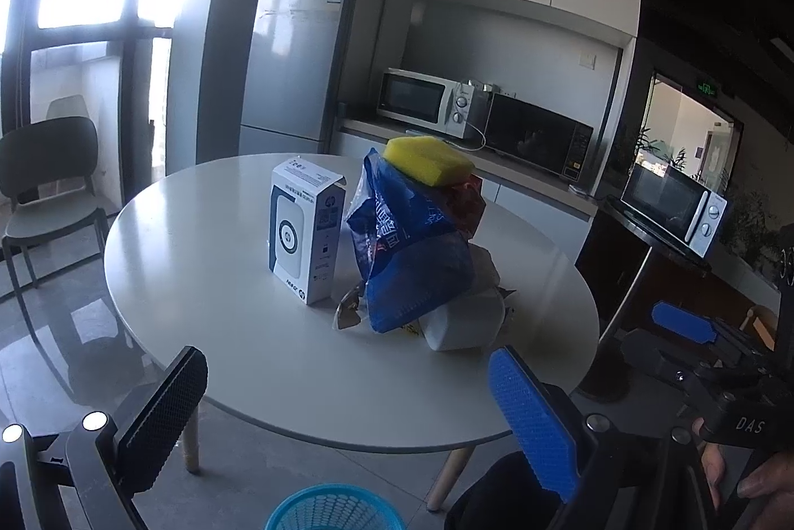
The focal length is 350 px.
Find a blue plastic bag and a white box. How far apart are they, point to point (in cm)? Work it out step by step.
Blue plastic bag: at (413, 257), depth: about 25.9 cm
White box: at (307, 193), depth: about 28.5 cm
Difference in the image plane: about 9.9 cm
Depth difference = 28.5 - 25.9 = 2.6 cm
Total distance = sqrt(difference in the image plane^2 + depth difference^2) = sqrt(9.9^2 + 2.6^2) = 10.2 cm
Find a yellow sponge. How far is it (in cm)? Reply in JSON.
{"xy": [432, 162], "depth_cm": 27.2}
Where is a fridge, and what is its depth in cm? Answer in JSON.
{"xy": [300, 27], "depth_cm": 132.3}
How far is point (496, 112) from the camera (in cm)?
125.5
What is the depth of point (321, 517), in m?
0.641
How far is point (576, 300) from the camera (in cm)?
42.9
